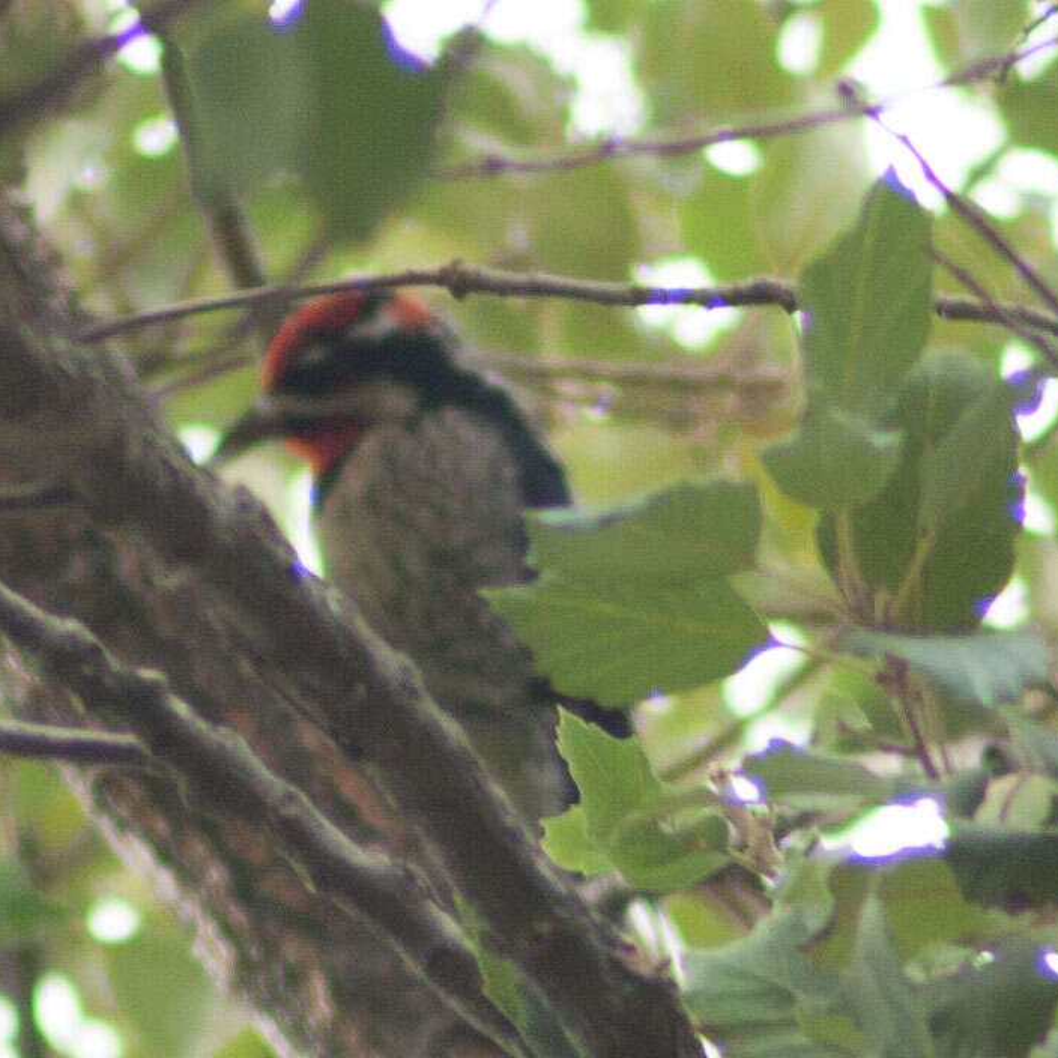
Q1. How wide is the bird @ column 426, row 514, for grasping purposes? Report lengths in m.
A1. I'd estimate 0.049 m.

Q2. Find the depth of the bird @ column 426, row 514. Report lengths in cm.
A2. Estimated at 44.3 cm.

